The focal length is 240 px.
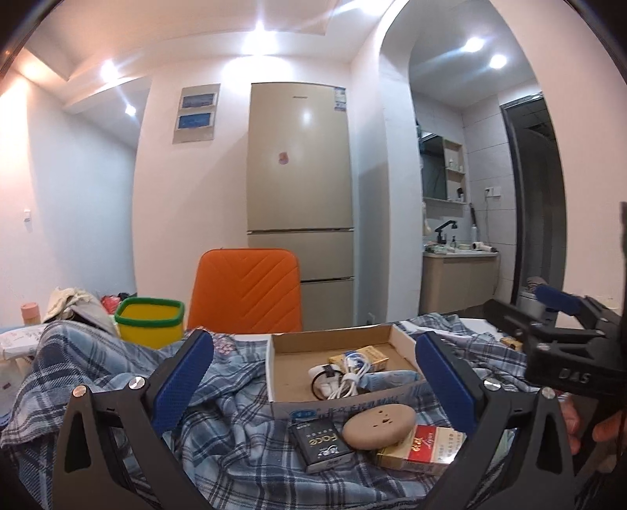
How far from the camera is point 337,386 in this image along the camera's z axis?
302mm

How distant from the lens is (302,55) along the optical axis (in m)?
1.455

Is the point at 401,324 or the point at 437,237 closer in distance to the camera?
the point at 401,324

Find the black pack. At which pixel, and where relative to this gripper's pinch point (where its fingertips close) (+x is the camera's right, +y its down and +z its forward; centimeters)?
(319, 441), offset (0.8, 14.7, 6.4)

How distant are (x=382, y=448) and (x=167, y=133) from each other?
200.5 cm

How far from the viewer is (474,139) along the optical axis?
5.708ft

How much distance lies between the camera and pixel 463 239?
1931 mm

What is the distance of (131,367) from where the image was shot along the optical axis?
158 mm

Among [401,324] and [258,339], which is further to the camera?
[401,324]

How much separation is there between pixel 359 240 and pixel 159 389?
1.754m

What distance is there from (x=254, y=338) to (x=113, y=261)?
3129mm

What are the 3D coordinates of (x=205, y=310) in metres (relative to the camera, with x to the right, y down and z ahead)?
(-0.342, 0.156, 0.708)

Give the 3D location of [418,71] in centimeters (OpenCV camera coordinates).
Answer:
(90.0, -161.5, 140.9)

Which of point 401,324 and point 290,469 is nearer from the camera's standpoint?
point 290,469

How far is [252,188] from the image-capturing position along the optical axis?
3.516 ft

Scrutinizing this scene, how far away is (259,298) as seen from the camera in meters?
0.700

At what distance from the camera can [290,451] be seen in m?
0.198

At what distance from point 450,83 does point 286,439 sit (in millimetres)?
2532
